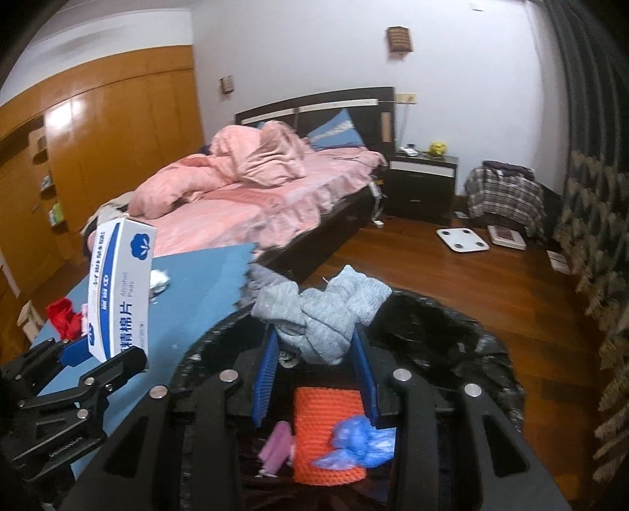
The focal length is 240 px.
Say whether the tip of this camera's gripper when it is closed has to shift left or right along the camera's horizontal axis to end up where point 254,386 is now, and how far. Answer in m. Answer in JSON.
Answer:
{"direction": "left", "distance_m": 0.021}

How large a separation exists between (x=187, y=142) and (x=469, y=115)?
11.421ft

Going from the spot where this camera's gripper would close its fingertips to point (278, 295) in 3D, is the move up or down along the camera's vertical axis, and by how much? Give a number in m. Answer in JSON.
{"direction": "up", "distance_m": 0.024}

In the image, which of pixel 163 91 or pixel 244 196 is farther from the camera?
pixel 163 91

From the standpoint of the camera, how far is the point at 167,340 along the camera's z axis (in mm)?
275

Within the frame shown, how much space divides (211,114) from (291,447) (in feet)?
12.249

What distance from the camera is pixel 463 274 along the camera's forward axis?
1.088 m

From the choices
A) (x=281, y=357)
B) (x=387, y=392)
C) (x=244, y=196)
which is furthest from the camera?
(x=244, y=196)

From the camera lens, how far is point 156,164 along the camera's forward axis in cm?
254.7

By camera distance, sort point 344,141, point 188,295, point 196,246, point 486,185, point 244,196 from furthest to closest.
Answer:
1. point 344,141
2. point 486,185
3. point 244,196
4. point 196,246
5. point 188,295

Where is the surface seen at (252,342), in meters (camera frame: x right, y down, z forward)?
(-0.076, 0.091, 0.281)

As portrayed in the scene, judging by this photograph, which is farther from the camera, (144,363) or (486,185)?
(486,185)

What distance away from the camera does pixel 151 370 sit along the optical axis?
0.758 feet

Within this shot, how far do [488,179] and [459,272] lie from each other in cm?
76.5

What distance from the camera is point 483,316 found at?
2.797 feet

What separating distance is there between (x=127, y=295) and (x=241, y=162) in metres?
1.174

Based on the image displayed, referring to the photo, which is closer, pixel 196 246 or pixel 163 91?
pixel 196 246

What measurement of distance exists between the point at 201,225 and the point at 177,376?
686 mm

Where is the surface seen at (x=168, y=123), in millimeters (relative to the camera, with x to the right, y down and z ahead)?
(-2035, -2018, 2442)

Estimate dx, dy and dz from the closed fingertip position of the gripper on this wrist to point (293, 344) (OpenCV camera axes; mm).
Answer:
(-11, -2, -22)

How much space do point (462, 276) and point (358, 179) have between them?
33.28 inches

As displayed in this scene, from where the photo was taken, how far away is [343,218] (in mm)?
1349

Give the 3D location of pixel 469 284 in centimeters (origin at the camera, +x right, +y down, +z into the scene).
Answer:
(77.4, 7.9, 103.0)

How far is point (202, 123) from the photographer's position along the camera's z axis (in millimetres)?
2887

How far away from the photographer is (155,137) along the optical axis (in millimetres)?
2372

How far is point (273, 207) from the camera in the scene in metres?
0.929

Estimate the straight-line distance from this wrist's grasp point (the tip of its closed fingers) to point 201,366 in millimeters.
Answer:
158
